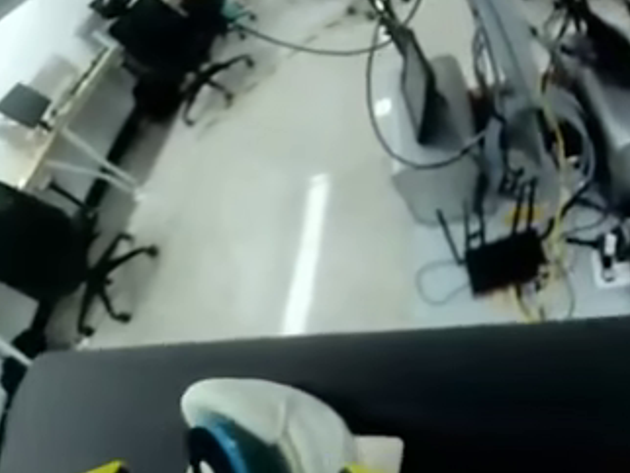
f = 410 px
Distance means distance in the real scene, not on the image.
Q: The spot at column 552, row 382 is how far from the spot at column 85, row 153?
A: The Euclidean distance from the spot at column 85, row 153 to the spot at column 552, row 382 measures 3.26 meters.
Q: How far away from the viewer does the spot at column 321, row 284 sit?
A: In camera coordinates, the spot at column 321, row 284 has a depth of 1.33 meters.
Q: Depth comparison between the spot at column 382, row 284 and the spot at column 57, row 67: which is farther?
A: Between the spot at column 382, row 284 and the spot at column 57, row 67, the more distant from the lens is the spot at column 57, row 67.
Q: How much greater is the camera distance to the spot at column 85, row 153 than to the spot at column 552, row 382?
A: From the viewpoint, the spot at column 85, row 153 is farther than the spot at column 552, row 382 by approximately 2.58 meters.
Q: Please tell me the depth of the spot at column 155, row 161 as seen from the camera.
A: In this image, the depth of the spot at column 155, row 161 is roughly 2.75 meters.
Q: How far does the camera sit from the spot at column 368, row 120?
A: The depth at the spot at column 368, row 120 is 1.68 meters.
Q: What's the spatial distance between the spot at column 321, row 284 and the spot at column 57, row 67?
A: distance from the spot at column 321, row 284 to the spot at column 57, row 67 is roughly 3.08 meters
Q: What distance separates the spot at column 382, row 284 from the spot at column 155, row 161?
A: The Euclidean distance from the spot at column 382, row 284 to the spot at column 155, row 161 measures 2.14 meters.
